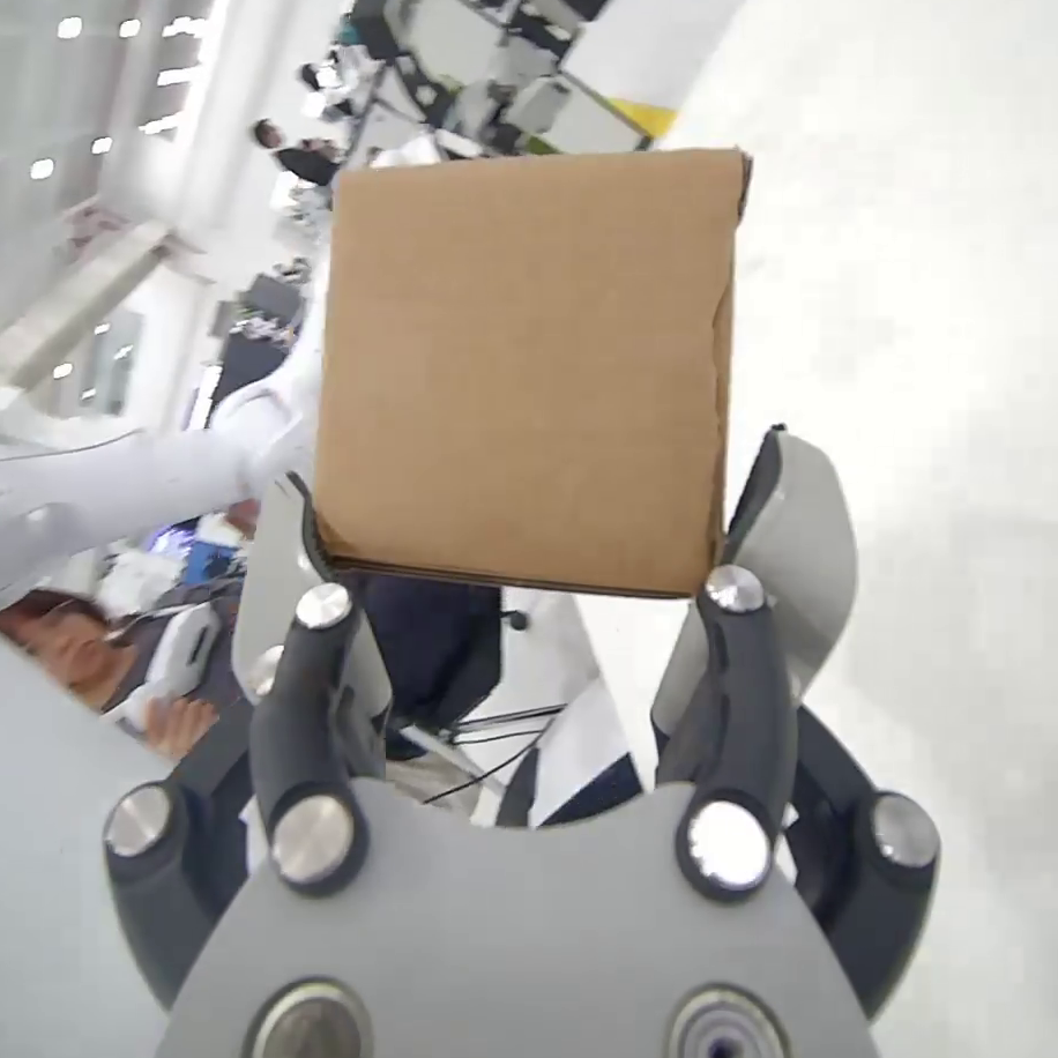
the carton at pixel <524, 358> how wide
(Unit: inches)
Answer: approx. 3.0in
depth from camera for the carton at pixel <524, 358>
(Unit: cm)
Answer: approx. 10.1cm
